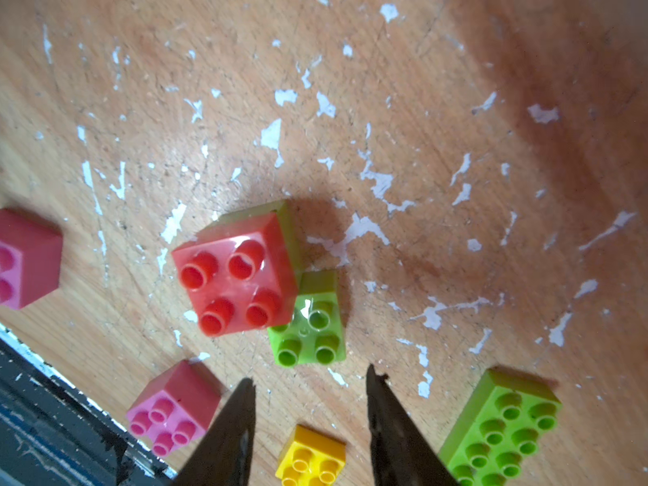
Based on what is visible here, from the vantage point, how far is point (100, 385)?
0.160m

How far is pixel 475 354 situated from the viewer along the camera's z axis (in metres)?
0.137

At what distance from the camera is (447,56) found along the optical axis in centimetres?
9.6

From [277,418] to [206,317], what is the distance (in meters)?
0.102

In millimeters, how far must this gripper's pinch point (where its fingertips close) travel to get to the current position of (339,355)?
25

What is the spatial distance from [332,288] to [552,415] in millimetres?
118

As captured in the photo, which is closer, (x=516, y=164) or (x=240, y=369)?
(x=516, y=164)

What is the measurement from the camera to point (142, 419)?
0.136 metres

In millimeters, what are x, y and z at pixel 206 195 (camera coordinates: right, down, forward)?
(-52, -20, 117)

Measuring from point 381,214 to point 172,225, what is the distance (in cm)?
9.4

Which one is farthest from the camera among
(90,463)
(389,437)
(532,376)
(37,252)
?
(90,463)

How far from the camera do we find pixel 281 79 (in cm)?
10.1

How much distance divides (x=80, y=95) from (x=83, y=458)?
0.722ft

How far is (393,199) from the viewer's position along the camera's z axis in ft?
0.372

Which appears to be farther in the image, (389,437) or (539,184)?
(539,184)

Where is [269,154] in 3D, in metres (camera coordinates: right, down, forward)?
(-0.023, -0.034, 0.110)

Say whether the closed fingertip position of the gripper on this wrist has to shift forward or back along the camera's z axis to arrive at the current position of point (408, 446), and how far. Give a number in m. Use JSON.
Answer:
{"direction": "back", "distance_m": 0.029}

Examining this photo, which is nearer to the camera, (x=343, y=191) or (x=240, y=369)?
(x=343, y=191)

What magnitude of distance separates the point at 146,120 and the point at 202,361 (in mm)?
116

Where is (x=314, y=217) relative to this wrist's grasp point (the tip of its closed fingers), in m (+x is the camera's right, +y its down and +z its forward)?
(-0.001, -0.059, 0.022)

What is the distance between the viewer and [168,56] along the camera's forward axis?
100mm

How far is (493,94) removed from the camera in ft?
0.326

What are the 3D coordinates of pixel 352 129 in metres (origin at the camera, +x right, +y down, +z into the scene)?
(0.011, -0.041, 0.105)

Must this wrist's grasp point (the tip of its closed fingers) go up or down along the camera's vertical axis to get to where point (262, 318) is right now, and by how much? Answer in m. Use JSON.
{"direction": "up", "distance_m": 0.026}

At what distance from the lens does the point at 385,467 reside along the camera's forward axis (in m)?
0.084

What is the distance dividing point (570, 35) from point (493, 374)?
0.132 metres

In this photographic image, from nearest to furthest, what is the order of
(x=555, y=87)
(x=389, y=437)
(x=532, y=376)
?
(x=389, y=437)
(x=555, y=87)
(x=532, y=376)
